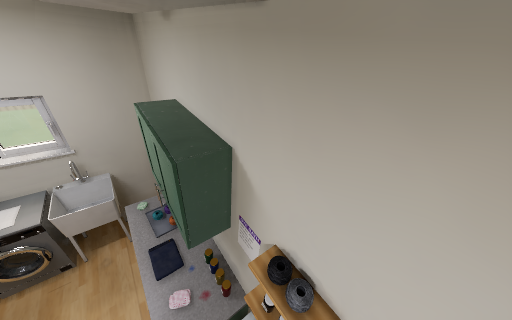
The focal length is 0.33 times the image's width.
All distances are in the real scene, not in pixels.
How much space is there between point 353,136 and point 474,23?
238 millimetres

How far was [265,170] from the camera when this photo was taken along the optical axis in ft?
2.537

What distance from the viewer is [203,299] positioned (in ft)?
4.562

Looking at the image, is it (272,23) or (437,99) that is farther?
(272,23)

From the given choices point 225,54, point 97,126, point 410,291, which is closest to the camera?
point 410,291

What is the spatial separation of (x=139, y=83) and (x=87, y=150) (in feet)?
3.433

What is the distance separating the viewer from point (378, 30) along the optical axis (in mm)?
349

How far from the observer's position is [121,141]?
8.074 feet

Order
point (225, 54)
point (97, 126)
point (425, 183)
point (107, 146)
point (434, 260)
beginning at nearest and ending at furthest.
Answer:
1. point (425, 183)
2. point (434, 260)
3. point (225, 54)
4. point (97, 126)
5. point (107, 146)

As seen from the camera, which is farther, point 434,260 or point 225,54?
point 225,54

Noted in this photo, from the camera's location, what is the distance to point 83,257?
91.23 inches

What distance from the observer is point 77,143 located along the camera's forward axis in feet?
7.191

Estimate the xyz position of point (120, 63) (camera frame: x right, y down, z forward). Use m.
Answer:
(-1.519, -1.082, 2.076)

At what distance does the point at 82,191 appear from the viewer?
234.7 centimetres

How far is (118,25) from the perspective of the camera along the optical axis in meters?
1.923

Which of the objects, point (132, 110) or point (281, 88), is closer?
point (281, 88)

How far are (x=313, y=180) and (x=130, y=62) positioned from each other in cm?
253.1

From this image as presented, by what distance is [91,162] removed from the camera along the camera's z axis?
237.1 cm

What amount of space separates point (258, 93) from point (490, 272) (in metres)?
0.686

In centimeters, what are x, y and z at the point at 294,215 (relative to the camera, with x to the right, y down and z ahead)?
(14.6, 21.0, 70.2)

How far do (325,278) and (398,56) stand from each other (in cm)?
69.1

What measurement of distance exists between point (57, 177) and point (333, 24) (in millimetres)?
3190

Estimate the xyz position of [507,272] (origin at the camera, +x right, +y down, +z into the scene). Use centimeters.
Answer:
(41.0, 18.3, 30.2)
